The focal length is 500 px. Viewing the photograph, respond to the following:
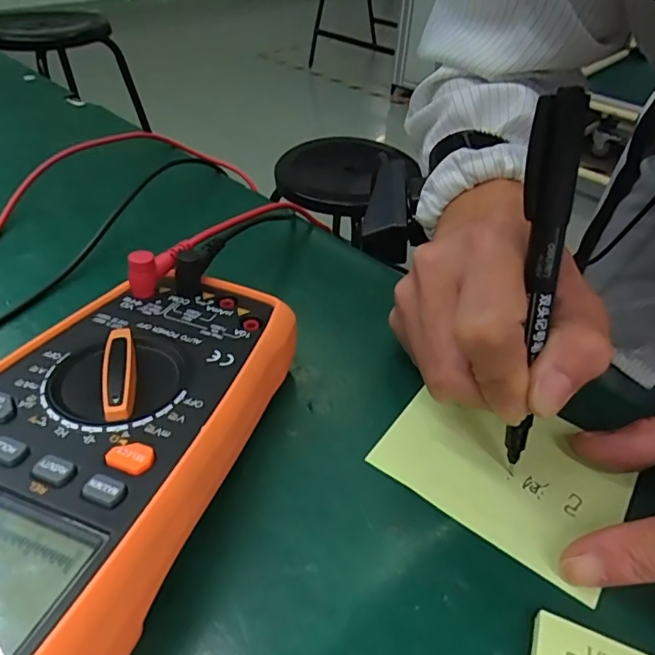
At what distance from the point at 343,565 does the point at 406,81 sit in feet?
8.83

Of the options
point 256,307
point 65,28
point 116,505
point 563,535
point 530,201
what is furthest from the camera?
point 65,28

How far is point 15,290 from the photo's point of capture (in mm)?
270

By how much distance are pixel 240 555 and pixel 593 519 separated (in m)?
0.13

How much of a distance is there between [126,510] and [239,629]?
5.5cm

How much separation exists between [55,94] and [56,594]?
527 millimetres

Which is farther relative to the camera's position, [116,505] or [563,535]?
[563,535]

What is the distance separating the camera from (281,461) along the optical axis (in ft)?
0.64

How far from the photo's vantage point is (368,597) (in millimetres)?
163

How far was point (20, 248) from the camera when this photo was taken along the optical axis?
0.30m

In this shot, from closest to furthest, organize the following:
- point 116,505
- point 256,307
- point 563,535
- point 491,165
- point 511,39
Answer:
point 116,505 < point 563,535 < point 256,307 < point 491,165 < point 511,39

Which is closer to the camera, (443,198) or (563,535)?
(563,535)

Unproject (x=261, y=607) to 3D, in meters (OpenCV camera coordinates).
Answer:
(-0.021, 0.089, 0.159)

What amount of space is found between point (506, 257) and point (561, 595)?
0.11 meters

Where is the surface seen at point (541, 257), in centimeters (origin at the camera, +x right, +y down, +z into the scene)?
(7.0, -2.3, 16.4)

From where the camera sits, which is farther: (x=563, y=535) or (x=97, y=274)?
(x=97, y=274)

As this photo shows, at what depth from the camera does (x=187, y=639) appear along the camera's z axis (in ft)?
0.49

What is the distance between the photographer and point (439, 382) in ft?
0.60

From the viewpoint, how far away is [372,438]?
207 millimetres

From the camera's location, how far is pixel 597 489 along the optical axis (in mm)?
194

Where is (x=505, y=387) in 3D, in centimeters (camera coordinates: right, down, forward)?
(6.0, 2.0, 16.9)

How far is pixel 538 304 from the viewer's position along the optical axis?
0.553 feet

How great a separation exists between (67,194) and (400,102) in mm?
2548
